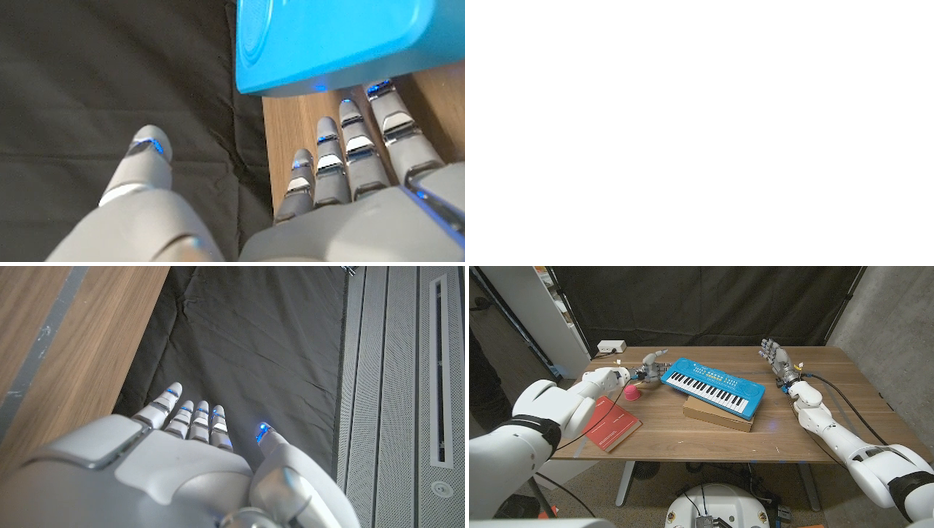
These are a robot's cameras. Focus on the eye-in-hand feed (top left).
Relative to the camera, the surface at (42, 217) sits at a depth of 47 centimeters.
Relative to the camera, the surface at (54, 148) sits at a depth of 51 centimeters.
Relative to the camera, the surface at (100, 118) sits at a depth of 54 centimeters.
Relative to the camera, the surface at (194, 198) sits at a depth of 50 centimeters.
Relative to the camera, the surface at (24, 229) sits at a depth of 46 centimeters.
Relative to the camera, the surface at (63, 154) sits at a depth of 51 centimeters.
